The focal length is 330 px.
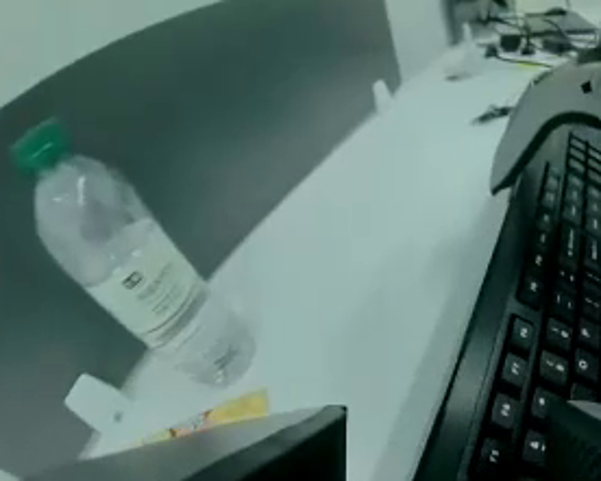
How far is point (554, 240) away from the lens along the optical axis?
15.8cm

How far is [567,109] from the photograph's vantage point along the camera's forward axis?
0.134 metres

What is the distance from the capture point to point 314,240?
37.6 centimetres

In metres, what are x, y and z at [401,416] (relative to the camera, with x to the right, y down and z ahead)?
(0.057, 0.117, 0.196)

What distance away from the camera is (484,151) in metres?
0.374

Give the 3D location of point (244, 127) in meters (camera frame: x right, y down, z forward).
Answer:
(-0.070, -0.130, 0.403)

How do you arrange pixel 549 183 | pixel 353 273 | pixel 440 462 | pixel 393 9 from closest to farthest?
pixel 440 462
pixel 549 183
pixel 353 273
pixel 393 9

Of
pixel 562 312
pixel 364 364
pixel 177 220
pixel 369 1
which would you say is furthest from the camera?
pixel 369 1

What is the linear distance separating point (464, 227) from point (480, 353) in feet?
0.647

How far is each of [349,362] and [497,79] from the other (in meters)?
0.638

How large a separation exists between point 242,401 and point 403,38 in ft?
3.755

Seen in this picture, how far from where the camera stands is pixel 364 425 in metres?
0.205

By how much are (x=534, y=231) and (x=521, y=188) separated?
39mm

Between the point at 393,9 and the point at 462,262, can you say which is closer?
the point at 462,262

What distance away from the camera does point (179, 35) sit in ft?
1.057

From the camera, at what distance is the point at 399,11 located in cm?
93.5

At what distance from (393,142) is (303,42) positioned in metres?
0.194

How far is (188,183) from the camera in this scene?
36.3 cm

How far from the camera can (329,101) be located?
50.2cm

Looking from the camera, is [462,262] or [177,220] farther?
[177,220]

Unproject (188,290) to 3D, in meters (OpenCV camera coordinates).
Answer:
(-0.080, 0.034, 0.251)

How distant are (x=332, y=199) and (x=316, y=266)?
11.6 centimetres

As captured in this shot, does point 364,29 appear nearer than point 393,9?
Yes
